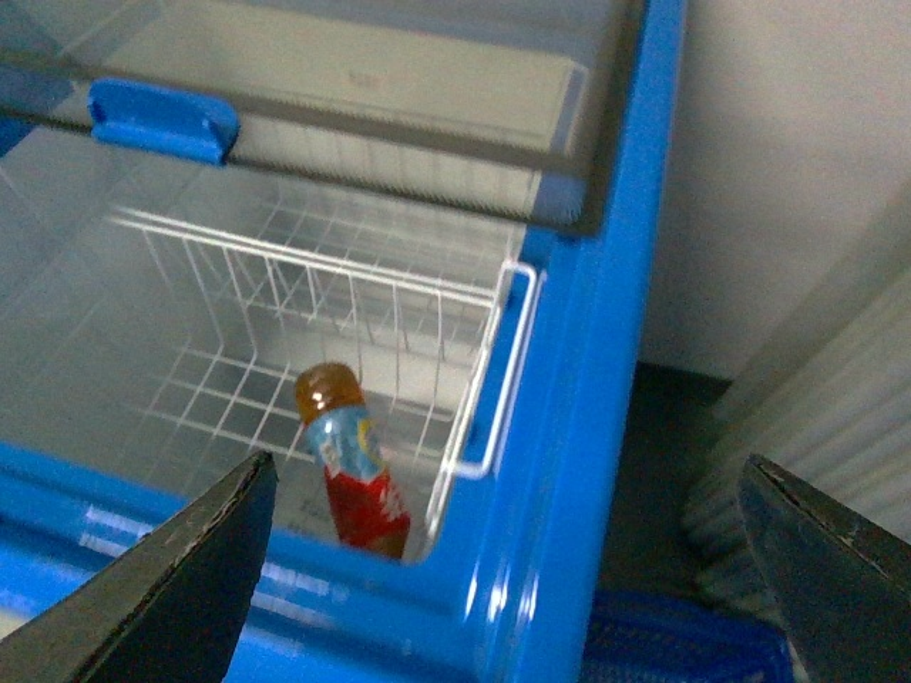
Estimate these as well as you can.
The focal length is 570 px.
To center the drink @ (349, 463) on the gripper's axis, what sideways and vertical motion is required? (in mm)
97 mm left and 246 mm down
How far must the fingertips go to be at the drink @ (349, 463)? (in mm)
about 385 mm
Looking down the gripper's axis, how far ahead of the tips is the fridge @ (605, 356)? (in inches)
about 6.0 in
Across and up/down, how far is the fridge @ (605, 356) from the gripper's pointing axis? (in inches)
2.4 in right and 2.6 in down
